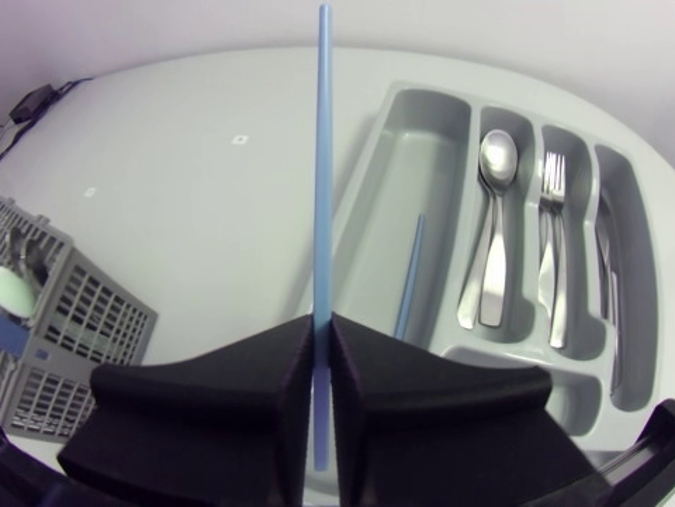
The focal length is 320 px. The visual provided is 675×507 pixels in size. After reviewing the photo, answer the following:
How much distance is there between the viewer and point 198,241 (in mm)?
281

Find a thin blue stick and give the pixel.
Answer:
(321,197)

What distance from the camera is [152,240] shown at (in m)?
0.287

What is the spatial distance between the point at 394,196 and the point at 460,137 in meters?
0.096

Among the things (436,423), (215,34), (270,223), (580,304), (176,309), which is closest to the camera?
(436,423)

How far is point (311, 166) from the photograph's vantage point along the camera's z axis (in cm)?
31.6

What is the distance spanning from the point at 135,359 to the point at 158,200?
180 mm

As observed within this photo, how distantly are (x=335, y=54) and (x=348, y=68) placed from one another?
2.34 inches

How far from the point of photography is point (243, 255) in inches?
10.62

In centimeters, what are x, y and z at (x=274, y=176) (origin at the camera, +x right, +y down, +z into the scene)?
(-6.3, -7.7, 31.4)

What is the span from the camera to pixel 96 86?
1.842 feet

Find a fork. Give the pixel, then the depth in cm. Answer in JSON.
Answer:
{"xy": [557, 183], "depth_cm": 26.3}

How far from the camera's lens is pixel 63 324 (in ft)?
0.470

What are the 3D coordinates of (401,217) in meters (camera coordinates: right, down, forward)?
(0.056, -0.031, 0.275)

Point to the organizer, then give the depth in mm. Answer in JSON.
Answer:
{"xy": [416, 120], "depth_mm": 310}

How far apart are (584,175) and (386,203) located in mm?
203

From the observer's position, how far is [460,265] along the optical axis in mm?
193

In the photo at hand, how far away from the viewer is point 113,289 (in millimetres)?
186

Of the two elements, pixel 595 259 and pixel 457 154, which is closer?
pixel 595 259

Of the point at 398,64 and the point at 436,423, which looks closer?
the point at 436,423

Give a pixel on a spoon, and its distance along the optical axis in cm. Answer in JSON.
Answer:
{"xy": [495, 159], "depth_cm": 27.1}
